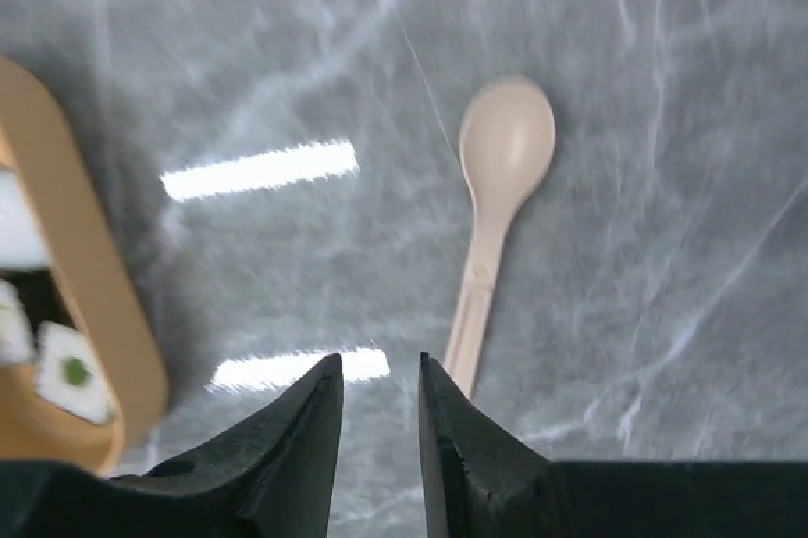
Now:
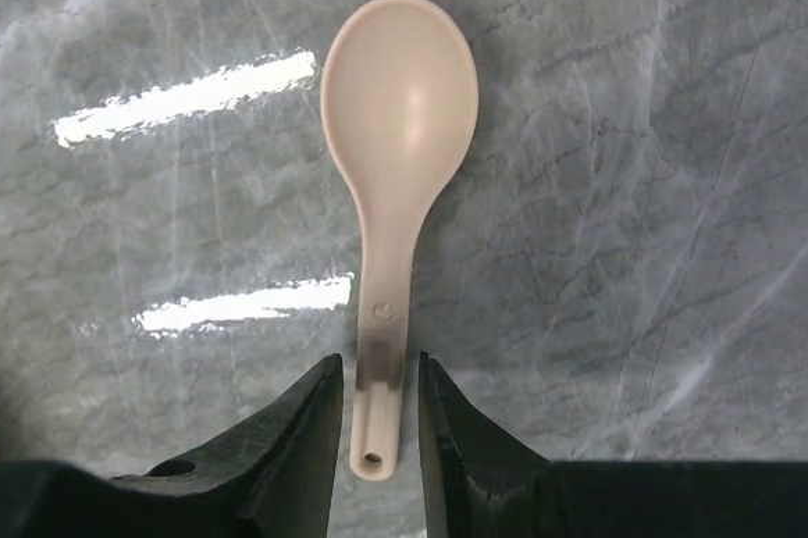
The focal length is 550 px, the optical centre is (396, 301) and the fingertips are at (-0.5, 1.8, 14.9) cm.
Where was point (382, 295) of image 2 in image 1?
[480, 261]
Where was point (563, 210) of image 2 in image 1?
[600, 216]
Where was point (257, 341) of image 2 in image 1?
[385, 295]
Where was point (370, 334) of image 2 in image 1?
[470, 288]
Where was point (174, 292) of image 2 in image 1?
[334, 257]
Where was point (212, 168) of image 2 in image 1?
[378, 176]
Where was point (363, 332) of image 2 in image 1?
[465, 288]
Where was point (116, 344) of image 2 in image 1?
[283, 293]
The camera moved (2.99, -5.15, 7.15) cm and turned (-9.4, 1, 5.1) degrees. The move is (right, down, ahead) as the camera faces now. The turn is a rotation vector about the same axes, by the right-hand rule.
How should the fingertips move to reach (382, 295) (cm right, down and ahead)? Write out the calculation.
Same point in image 1: (480, 261)
Lens distortion: small
Without the rotation = (480, 261) rotated by (9.4, -1, -5.1) degrees = (464, 162)
Shift in y = 162 - 295 = -133 px
Pixels from centre = 162 - 301 = -139 px
Depth = (focal length * move down - pixels from centre * move ahead) / shift = (550 * (-5.15) - (-139) * 7.15) / (-133) = (-2832.5 - (-993.85)) / (-133) = -1838.65 / (-133) = 13.8 cm
Right of the camera = (x - centre x) * depth / focal length = (382 - 396) * 13.8 / 550 = -0.4 cm
Down from the camera = (y - centre y) * depth / focal length = (295 - 301) * 13.8 / 550 = -0.2 cm
Offset = (right, down, depth) - fingertips = (-0.4, -0.2, 13.8) - (-0.5, 1.8, 14.9) = (0.1, -2.0, -1.1) cm
Between the fingers? no
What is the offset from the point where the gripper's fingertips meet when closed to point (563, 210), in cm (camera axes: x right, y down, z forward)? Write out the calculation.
Same point in image 1: (600, 216)
Lens distortion: small
Without the rotation = (600, 216) rotated by (9.4, -1, -5.1) degrees = (585, 103)
Shift in y = 103 - 210 = -107 px
Pixels from centre = 103 - 301 = -198 px
Depth = (focal length * move down - pixels from centre * move ahead) / shift = (550 * (-5.15) - (-198) * 7.15) / (-107) = (-2832.5 - (-1415.7)) / (-107) = -1416.8 / (-107) = 13.2 cm
Right of the camera = (x - centre x) * depth / focal length = (563 - 396) * 13.2 / 550 = 4.0 cm
Down from the camera = (y - centre y) * depth / focal length = (210 - 301) * 13.2 / 550 = -2.2 cm
Offset = (right, down, depth) - fingertips = (4.0, -2.2, 13.2) - (-0.5, 1.8, 14.9) = (4.5, -4.0, -1.7) cm
Between the fingers? no
